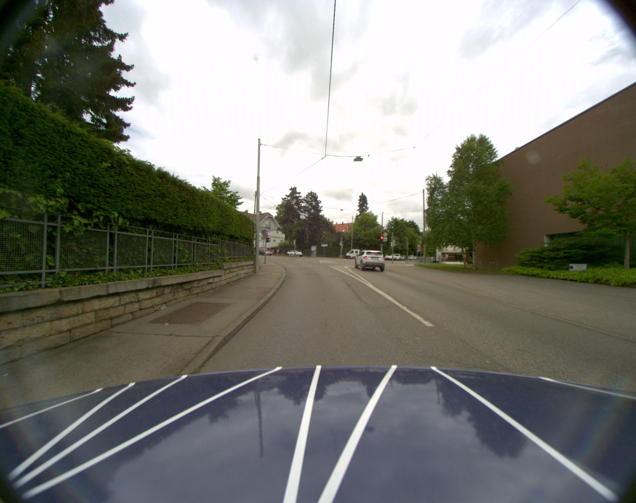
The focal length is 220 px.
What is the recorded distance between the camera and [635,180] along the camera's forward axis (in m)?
9.73

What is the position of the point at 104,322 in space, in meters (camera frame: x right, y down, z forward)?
(-3.61, 1.15, 3.75)

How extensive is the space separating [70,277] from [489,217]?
77.7ft

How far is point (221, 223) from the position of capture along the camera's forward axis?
800 cm

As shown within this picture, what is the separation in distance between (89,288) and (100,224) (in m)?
1.07

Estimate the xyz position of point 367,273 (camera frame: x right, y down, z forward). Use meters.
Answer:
(3.50, 1.45, 16.19)

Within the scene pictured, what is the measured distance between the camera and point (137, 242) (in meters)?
4.60

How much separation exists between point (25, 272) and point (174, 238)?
307 cm

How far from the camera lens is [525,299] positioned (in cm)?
833

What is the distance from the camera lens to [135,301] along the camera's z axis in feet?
14.2

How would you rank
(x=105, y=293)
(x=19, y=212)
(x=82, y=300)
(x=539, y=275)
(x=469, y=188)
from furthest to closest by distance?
(x=469, y=188) > (x=539, y=275) > (x=105, y=293) > (x=82, y=300) > (x=19, y=212)

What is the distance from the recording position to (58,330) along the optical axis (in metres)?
3.09

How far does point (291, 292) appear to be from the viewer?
9103 millimetres

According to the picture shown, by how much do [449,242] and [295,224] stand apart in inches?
1657

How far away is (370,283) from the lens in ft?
36.8

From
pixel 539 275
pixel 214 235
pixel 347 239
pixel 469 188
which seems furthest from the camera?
pixel 347 239

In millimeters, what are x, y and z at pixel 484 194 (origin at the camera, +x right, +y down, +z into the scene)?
(12002, -4352, 16251)

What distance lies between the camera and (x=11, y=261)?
9.03ft

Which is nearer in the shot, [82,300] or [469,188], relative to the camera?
[82,300]

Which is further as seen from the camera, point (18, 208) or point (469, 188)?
point (469, 188)

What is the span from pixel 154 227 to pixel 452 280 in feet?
47.4

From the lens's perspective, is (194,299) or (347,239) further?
(347,239)

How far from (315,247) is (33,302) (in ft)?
154
